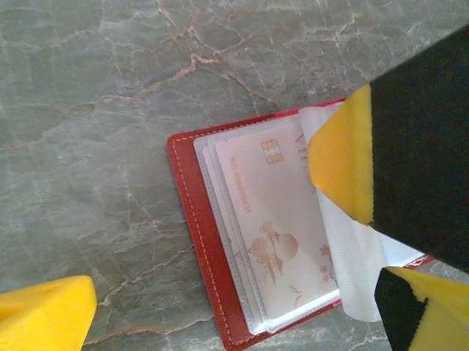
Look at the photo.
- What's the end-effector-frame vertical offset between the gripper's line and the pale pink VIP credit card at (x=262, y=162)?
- You need 1.7 cm up.
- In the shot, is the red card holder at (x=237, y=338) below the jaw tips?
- Yes.
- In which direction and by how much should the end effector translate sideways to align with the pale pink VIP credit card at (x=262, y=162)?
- Probably 1.3 cm to the right.
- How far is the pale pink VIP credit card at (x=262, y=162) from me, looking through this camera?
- The depth is 13.9 cm.
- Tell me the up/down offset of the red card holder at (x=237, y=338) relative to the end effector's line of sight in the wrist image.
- Moving 5.4 cm down aligns it.
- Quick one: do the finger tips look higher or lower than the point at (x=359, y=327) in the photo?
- The finger tips are higher in the photo.
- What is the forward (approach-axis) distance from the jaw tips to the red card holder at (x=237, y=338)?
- 1.8 cm ahead.
